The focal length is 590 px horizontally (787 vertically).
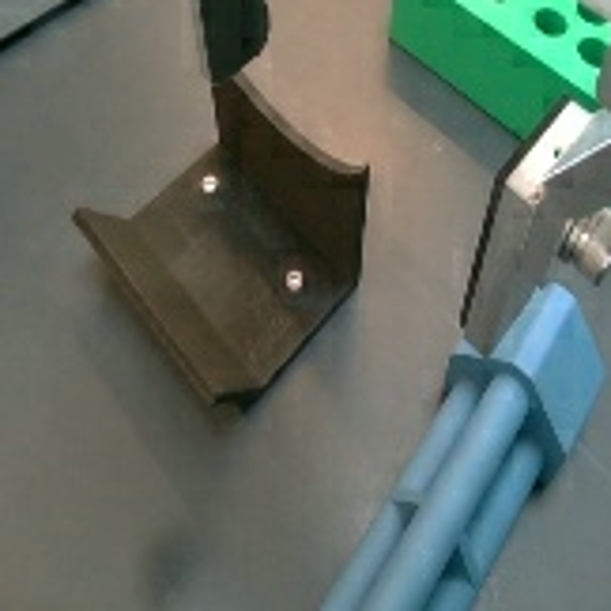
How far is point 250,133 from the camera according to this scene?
0.341 metres

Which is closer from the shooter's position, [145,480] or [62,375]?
[145,480]

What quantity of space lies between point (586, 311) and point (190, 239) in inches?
9.14

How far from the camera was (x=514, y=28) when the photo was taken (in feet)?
1.185

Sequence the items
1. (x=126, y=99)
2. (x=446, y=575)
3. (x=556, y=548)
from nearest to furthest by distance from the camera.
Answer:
(x=446, y=575) → (x=556, y=548) → (x=126, y=99)

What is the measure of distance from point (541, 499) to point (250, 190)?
0.687ft

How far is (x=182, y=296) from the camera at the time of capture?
1.072ft

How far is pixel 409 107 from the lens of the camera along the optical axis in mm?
403

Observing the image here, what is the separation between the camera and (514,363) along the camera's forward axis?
25.4cm

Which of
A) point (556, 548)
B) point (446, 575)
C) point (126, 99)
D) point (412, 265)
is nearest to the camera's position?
point (446, 575)

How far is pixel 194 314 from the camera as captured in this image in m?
0.319

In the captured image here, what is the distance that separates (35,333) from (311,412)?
157 millimetres

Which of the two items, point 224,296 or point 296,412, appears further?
point 224,296

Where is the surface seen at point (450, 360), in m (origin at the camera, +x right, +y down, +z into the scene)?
(0.072, 0.020, 0.290)

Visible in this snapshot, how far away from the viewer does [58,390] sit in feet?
1.038

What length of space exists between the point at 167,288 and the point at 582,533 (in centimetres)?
23.0

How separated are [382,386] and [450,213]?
0.102 metres

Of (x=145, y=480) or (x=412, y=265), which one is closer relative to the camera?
(x=145, y=480)

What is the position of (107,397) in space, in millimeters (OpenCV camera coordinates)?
(-104, 36, 314)

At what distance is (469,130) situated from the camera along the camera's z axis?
39.4 centimetres

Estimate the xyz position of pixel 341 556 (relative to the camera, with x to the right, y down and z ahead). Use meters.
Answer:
(0.017, 0.088, 0.279)

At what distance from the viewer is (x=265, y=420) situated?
0.308m

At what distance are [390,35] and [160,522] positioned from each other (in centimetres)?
30.0
